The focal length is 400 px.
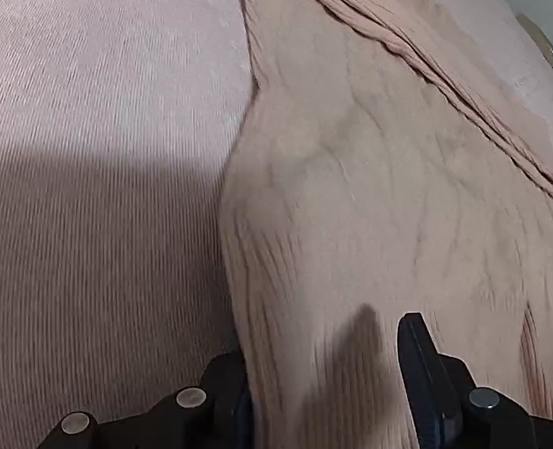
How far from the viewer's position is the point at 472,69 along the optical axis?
12.55 inches

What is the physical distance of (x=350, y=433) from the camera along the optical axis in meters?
0.105

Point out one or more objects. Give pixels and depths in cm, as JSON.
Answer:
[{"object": "sweater", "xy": [384, 188], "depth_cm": 16.5}]

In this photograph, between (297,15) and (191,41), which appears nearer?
(191,41)

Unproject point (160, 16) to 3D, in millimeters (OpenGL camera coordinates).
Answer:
(-55, 91, -154)

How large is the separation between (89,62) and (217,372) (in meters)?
0.114

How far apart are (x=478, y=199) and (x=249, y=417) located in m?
0.194

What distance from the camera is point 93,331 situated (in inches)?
3.72

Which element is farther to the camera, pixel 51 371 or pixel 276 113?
pixel 276 113

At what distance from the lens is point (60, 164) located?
0.349ft

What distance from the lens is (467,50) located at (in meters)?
0.383

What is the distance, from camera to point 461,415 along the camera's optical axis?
69 mm

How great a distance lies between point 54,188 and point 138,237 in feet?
0.098

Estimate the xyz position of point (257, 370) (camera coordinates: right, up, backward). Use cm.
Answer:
(-0.6, -3.6, -9.5)

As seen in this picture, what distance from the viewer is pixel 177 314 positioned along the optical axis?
0.359 ft

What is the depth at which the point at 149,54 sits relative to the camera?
0.142 meters

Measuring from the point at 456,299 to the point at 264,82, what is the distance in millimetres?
129

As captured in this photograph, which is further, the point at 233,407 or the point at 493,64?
the point at 493,64
